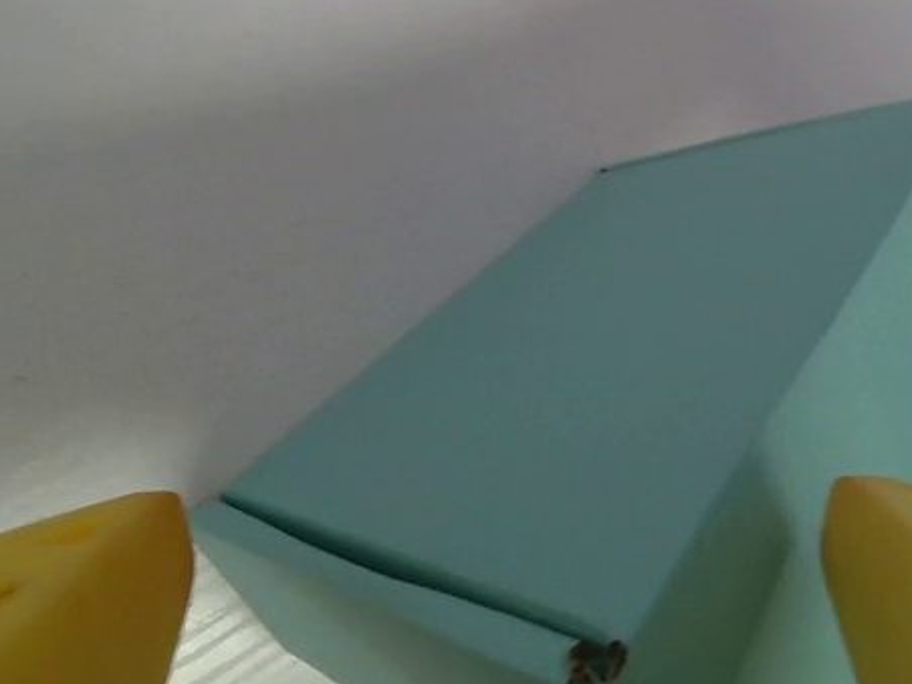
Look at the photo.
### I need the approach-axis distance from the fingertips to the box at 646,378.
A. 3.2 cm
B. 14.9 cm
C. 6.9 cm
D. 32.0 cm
A.

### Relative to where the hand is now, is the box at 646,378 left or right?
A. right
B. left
A.

